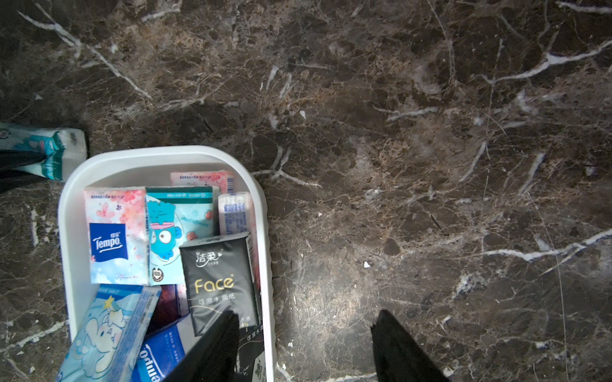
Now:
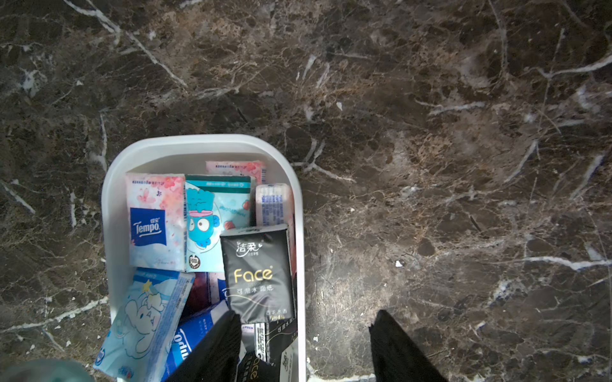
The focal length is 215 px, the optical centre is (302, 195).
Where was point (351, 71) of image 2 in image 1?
[312, 81]
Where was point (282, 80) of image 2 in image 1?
[246, 90]
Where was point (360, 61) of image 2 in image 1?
[320, 71]
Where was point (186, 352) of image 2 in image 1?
[153, 368]
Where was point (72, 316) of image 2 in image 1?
[35, 340]
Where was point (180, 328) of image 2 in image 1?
[145, 343]
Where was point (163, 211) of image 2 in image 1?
[123, 225]
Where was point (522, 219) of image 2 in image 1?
[477, 216]
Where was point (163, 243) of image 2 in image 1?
[125, 257]
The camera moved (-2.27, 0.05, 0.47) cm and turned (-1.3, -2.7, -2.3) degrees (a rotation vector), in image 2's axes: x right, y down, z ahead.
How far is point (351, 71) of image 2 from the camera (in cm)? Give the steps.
Match in image 1: (312, 81)
Lens distortion: small, but non-square pixels can throw off triangulation
Depth ≈ 20.8 cm
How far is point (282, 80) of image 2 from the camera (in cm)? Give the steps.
Match in image 1: (246, 90)
Lens distortion: small, but non-square pixels can throw off triangulation
Depth ≈ 21.5 cm
